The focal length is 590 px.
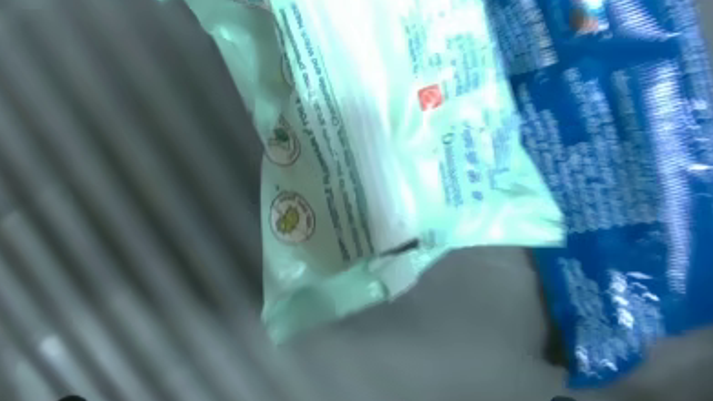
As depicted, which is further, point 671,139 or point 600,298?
point 600,298

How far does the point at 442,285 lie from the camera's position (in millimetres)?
190

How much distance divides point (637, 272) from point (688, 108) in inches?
1.78

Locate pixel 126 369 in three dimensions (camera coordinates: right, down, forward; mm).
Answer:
(-76, 55, 187)

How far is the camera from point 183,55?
6.90 inches

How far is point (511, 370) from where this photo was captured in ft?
0.638

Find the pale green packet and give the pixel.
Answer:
(352, 93)

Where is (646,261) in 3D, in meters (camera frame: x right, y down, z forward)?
(0.078, 0.017, 0.165)

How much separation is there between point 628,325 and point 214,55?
5.65 inches

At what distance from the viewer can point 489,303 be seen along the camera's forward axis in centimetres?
19.2

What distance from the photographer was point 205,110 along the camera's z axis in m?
0.178

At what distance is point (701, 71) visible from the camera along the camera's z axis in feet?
0.487

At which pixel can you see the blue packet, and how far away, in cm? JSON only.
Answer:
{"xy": [617, 112], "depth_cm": 15.3}

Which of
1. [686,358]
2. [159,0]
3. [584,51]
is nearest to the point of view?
[584,51]

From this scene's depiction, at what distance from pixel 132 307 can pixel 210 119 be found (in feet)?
0.215

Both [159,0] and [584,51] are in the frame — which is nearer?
[584,51]

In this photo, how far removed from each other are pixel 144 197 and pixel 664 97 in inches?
5.74

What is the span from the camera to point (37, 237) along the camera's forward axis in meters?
0.180

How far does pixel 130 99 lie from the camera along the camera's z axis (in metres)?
0.176
